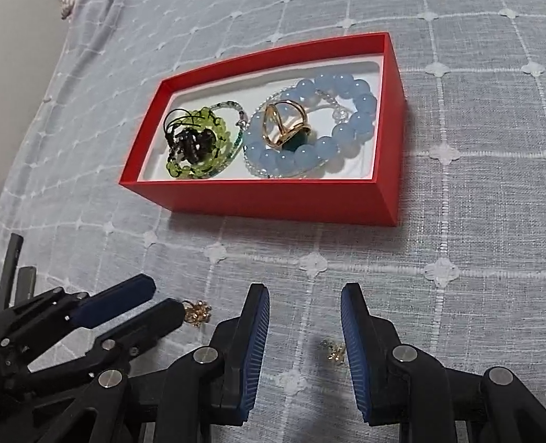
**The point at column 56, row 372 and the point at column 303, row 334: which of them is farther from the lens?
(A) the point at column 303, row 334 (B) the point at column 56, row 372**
(A) the point at column 303, row 334

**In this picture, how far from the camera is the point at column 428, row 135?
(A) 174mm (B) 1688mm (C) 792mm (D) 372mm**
(A) 174mm

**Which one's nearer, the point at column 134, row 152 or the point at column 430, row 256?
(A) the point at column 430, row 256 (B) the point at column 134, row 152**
(A) the point at column 430, row 256

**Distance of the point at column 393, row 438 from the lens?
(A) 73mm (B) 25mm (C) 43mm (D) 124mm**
(D) 124mm

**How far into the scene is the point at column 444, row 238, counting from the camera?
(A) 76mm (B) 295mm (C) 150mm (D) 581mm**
(C) 150mm

